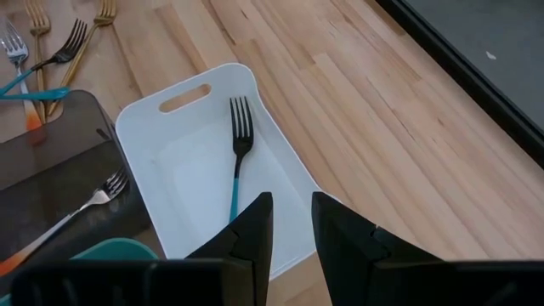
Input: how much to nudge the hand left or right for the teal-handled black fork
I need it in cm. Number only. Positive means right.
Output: -4.9
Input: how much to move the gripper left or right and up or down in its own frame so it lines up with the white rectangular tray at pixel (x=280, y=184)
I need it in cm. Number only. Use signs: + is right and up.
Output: [0.1, -8.5]
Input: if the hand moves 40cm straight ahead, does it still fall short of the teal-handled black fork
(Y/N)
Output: N
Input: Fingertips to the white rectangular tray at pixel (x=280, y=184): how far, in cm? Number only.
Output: 20.5
